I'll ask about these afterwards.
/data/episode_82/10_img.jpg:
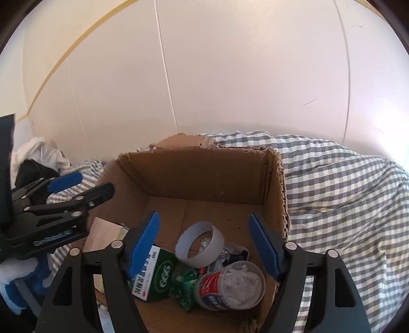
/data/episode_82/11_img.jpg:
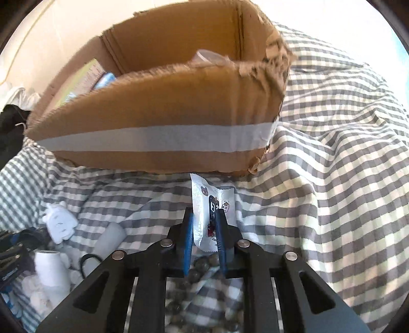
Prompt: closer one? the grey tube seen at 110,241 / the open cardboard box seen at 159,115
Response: Of the grey tube seen at 110,241 and the open cardboard box seen at 159,115, the lower depth value goes to the open cardboard box.

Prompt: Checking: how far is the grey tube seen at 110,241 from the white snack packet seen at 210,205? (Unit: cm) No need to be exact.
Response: The distance of the grey tube seen at 110,241 from the white snack packet seen at 210,205 is about 11 cm.

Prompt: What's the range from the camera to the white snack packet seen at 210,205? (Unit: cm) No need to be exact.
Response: The distance from the camera to the white snack packet seen at 210,205 comes out to 13 cm.

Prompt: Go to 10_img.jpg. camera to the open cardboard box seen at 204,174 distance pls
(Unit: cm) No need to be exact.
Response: The range from the camera to the open cardboard box seen at 204,174 is 24 cm.

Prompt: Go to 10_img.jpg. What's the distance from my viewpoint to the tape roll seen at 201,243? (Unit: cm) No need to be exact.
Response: Relative to the camera, the tape roll seen at 201,243 sits at a depth of 27 cm.

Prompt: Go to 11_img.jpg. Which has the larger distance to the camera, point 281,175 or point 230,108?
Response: Between point 281,175 and point 230,108, the object deeper in the scene is point 281,175.

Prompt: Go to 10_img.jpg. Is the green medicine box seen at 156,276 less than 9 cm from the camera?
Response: no

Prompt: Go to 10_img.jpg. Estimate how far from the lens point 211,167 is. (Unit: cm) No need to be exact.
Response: The estimated depth of point 211,167 from the camera is 23 cm.

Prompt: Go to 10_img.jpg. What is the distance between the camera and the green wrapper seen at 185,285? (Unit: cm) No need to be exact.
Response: In camera coordinates, the green wrapper seen at 185,285 has a depth of 19 cm.

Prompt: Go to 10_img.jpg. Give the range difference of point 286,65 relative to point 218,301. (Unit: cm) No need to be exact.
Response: The depth gap between point 218,301 and the farther point 286,65 is 9 cm.

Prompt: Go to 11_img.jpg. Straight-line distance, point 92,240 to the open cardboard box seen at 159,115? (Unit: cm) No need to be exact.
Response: The straight-line distance between point 92,240 and the open cardboard box seen at 159,115 is 17 cm.

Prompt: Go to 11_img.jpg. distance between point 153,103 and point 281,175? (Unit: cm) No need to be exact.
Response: The 3D distance between point 153,103 and point 281,175 comes to 12 cm.

